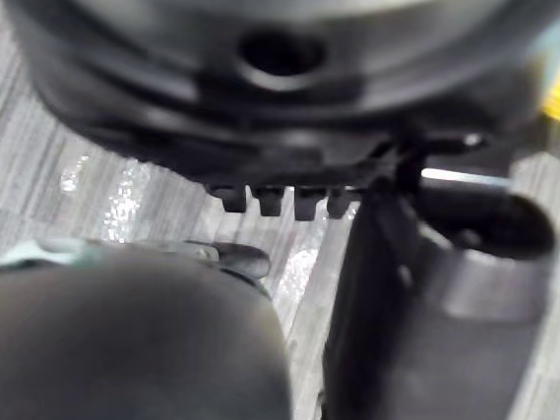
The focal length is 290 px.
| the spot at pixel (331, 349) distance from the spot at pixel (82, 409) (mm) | 56 |
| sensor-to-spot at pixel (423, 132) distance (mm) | 51 |
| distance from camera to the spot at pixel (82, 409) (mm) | 49 |
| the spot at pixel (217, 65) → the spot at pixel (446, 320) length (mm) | 51 |
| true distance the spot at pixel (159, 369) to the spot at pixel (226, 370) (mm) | 19 |
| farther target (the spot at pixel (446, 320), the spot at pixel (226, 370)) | spot at pixel (226, 370) |
